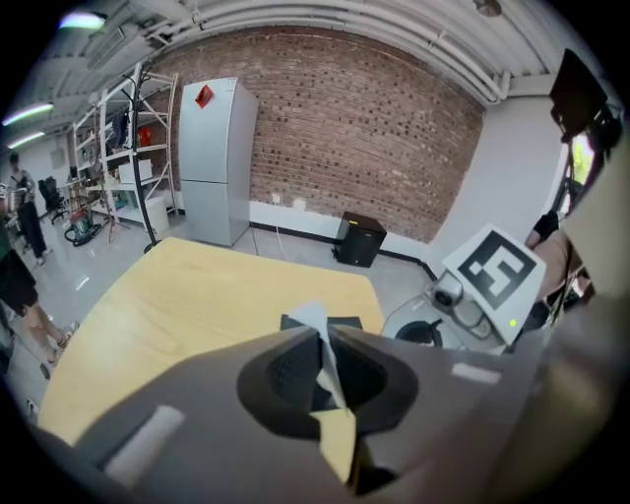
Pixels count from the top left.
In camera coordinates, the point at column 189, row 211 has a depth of 1167 mm.
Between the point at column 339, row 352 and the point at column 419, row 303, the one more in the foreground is the point at column 339, row 352.
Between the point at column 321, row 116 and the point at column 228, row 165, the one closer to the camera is the point at column 228, row 165.
